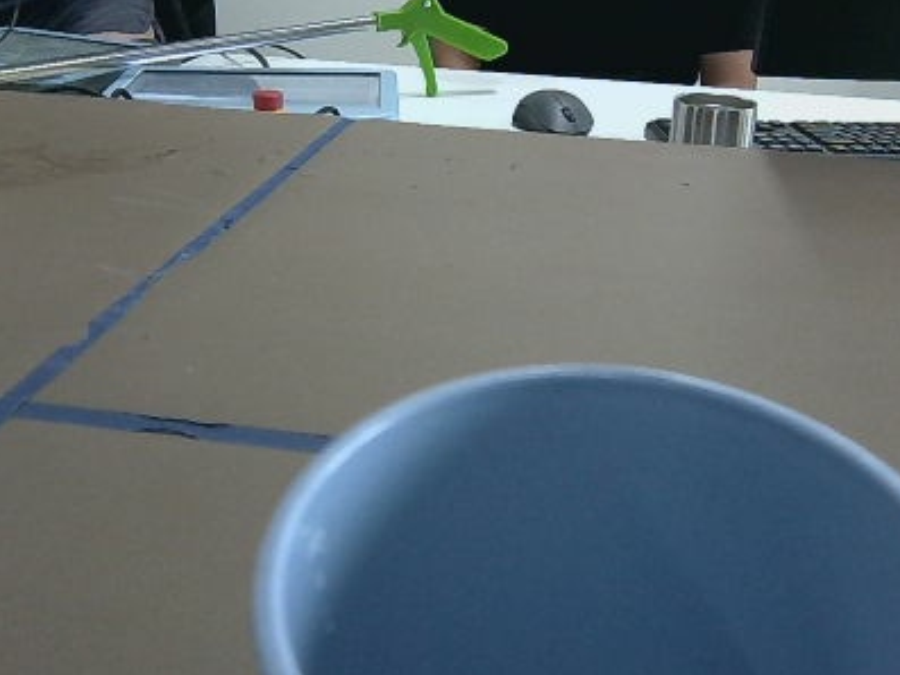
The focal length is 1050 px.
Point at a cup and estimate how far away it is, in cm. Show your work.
Pixel: (703, 116)
Edge pixels: (671, 116), (754, 122)
Apparent size = sqrt((754 - 671)^2 + (122 - 116)^2) = 83 px
Real size ≈ 5.6 cm
Distance = focal length * real size / apparent size = 1050 * 5.6 / 83 = 70.8 cm
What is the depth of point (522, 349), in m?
0.391
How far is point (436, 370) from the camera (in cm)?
37.5
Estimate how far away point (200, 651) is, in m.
0.238
